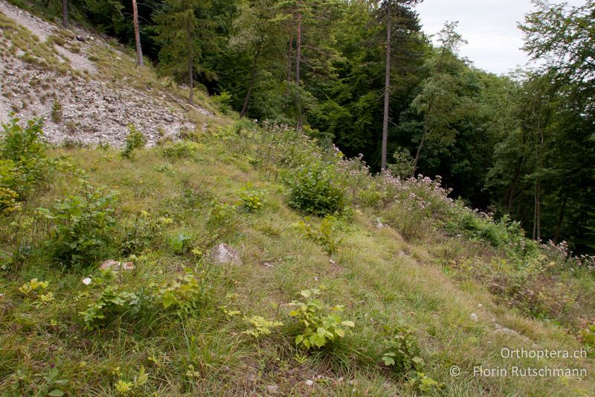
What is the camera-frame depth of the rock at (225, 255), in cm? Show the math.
Opposite edges: (209, 253), (239, 255)
Physical size across the line of sight ≈ 34.0 cm
Size in the image = √((239 − 209)² + (255 − 253)²) = 30 px
Focal length ≈ 310 px
Distance from the camera = focal length × physical size / size in the image = 310 × 34.0 / 30 = 351.3 cm
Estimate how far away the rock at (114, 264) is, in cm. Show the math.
Opposite edges: (100, 263), (134, 266)
Physical size across the line of sight ≈ 31.5 cm
Size in the image = √((134 − 100)² + (266 − 263)²) = 34 px
Distance from the camera = focal length × physical size / size in the image = 310 × 31.5 / 34 = 287.2 cm
